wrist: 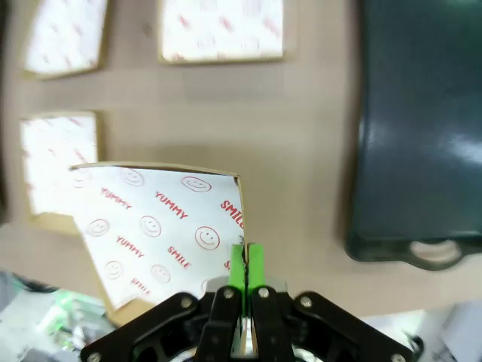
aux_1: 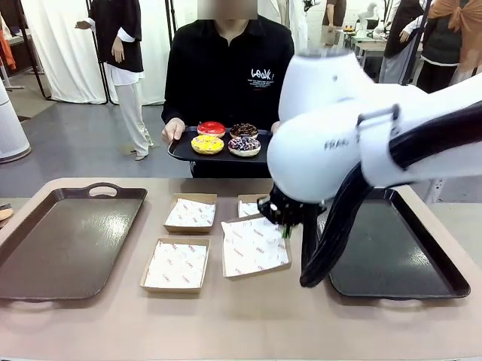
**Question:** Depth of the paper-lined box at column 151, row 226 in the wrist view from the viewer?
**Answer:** 15.9 centimeters.

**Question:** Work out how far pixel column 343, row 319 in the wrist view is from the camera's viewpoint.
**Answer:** 8.8 centimeters.

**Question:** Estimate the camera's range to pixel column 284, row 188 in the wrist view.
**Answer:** 29.1 centimeters.

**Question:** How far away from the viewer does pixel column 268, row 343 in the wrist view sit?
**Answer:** 7.7 centimeters.

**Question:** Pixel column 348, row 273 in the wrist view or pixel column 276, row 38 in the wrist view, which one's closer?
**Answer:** Pixel column 276, row 38 in the wrist view.

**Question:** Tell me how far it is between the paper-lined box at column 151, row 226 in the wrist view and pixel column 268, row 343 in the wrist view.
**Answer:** 10.7 centimeters.

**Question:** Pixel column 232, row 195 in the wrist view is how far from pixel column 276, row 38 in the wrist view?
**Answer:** 19.3 centimeters.

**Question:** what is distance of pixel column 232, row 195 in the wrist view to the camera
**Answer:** 13.8 centimeters.

